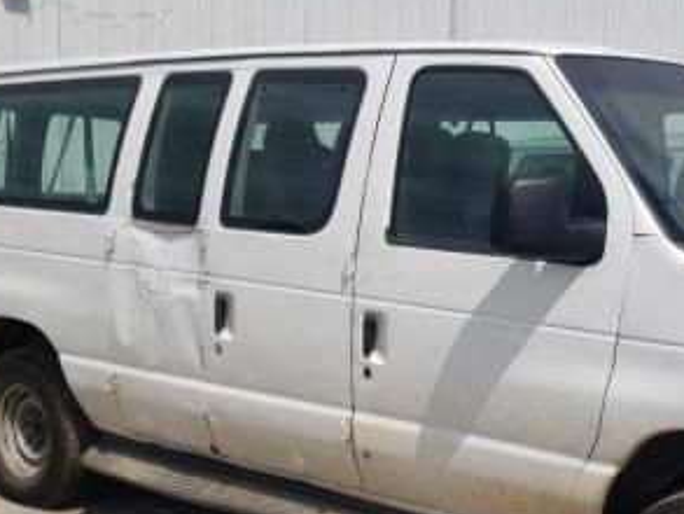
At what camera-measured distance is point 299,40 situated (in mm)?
12397

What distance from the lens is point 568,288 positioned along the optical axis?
3877 millimetres

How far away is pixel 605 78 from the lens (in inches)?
165

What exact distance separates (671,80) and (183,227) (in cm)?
206

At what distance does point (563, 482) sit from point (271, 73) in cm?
210

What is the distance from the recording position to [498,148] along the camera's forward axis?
423cm

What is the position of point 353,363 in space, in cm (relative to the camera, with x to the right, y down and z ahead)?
(4, 39, 448)

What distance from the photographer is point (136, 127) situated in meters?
5.51

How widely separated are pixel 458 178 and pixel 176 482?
193 cm

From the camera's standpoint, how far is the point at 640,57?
4.45m

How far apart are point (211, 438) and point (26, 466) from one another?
155 centimetres

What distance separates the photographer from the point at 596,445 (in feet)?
12.4

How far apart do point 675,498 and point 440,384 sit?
955mm

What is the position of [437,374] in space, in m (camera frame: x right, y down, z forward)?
(0.33, 0.41, 4.22)

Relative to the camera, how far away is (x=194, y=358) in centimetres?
510

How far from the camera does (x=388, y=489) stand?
4.47 m

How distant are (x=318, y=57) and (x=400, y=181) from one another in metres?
0.71

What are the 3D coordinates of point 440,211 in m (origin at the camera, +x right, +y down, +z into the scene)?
(0.35, -0.16, 4.32)
